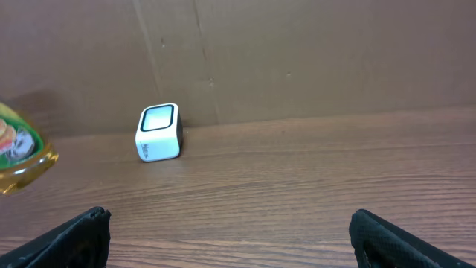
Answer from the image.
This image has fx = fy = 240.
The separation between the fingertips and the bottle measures 0.248 m.
